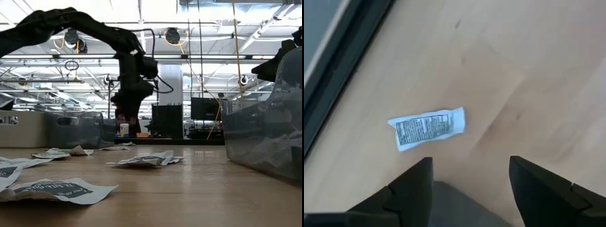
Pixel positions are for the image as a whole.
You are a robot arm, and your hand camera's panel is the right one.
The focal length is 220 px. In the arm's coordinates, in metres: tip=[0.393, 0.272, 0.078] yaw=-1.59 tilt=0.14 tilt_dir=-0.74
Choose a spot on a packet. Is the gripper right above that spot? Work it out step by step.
Packet: pixel (427, 128)
Spot straight below the gripper: (454, 127)
Offset right in the image ≈ -0.021 m
Offset up in the image ≈ 0.001 m
Image right, in the arm's axes = (cos(yaw), sin(yaw)) = (cos(-1.59), sin(-1.59)) = (-0.019, -1.000)
Image up, in the arm's axes = (-sin(yaw), cos(yaw)) = (1.000, -0.019)
Move = offset right × image right + offset up × image up = -0.021 × (-0.019, -1.000) + 0.001 × (1.000, -0.019) = (0.001, 0.021) m
New position = tip + move = (0.393, 0.272) + (0.001, 0.021) = (0.394, 0.293) m
Length of the move = √(0.001² + 0.021²) = 0.021 m
Lined up (within 0.02 m)? 0.021 ≥ 0.02, so no
